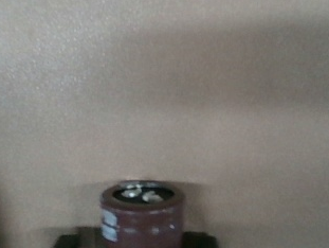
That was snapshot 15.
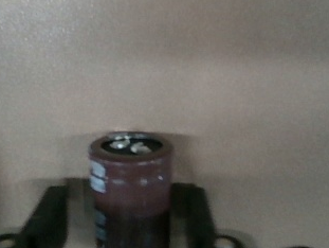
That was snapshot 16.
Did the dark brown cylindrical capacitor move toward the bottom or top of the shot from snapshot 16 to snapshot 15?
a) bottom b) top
a

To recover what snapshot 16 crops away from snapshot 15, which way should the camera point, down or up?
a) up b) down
a

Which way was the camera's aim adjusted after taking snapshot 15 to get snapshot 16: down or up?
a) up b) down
b

